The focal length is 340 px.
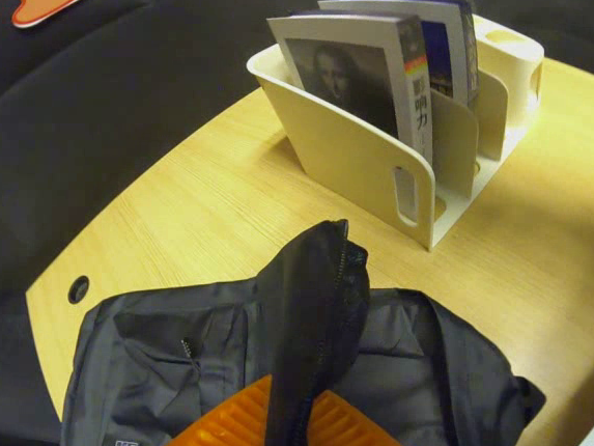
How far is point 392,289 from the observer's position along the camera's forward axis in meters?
0.308

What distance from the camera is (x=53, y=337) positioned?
0.429 meters

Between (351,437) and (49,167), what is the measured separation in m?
0.605

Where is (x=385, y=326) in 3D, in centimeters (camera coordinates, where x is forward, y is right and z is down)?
(27.6, 8.0, 10.3)

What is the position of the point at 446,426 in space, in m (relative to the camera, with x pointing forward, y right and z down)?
(0.201, 0.125, 0.182)

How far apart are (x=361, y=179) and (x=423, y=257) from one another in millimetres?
114

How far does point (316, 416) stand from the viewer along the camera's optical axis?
0.098m

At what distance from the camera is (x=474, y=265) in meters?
0.307

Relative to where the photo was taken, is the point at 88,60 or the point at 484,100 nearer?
the point at 484,100

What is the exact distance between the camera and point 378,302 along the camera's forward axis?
0.970 ft

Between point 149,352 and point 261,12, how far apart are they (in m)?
0.661

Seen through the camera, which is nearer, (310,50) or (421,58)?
(421,58)

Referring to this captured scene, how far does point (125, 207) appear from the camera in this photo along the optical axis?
560 mm

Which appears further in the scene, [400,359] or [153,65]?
[153,65]

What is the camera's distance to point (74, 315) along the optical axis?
1.448ft

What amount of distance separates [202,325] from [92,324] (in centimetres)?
14.6

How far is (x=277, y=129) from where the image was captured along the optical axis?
552 mm

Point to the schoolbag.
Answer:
[285,353]
